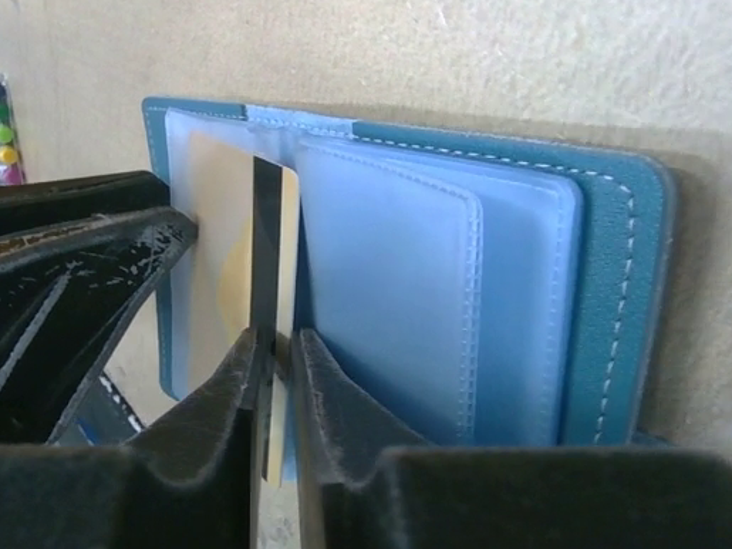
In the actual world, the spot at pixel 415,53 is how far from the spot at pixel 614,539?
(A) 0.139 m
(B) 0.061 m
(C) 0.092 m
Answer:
(C) 0.092 m
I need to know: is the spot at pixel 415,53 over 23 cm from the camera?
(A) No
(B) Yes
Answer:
(A) No
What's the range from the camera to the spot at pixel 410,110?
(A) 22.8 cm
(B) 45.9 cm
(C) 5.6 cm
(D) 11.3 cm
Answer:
(D) 11.3 cm
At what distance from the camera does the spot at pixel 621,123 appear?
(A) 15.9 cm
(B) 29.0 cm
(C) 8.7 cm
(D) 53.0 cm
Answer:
(C) 8.7 cm
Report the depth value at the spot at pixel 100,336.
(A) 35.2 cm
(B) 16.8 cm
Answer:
(B) 16.8 cm
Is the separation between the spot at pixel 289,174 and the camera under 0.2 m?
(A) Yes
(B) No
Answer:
(A) Yes
